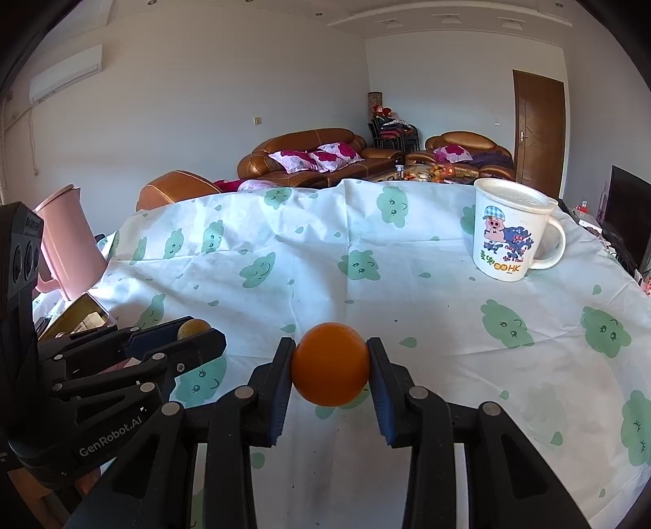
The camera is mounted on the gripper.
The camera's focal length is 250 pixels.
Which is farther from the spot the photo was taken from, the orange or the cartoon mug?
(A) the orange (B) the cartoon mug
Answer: (B)
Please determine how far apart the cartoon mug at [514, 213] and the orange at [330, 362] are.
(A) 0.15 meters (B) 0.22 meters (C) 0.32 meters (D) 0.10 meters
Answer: (B)
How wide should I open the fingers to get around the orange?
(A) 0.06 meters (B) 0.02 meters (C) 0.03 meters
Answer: (C)
